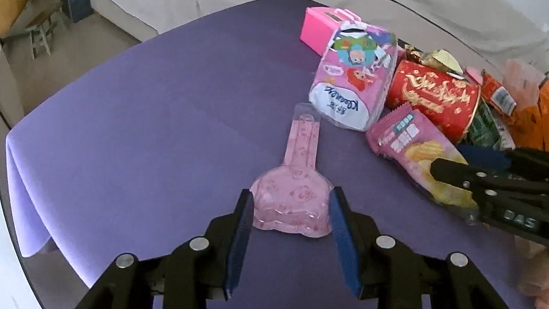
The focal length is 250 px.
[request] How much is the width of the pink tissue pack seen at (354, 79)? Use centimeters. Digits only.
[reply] 6.7
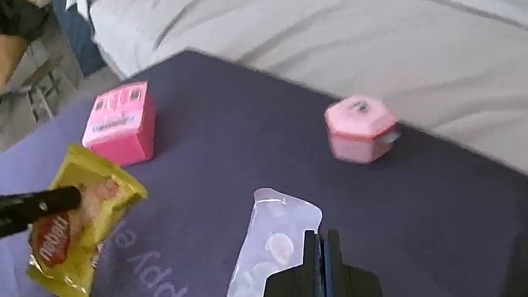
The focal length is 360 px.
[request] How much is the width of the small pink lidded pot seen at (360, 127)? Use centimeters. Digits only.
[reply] 6.6
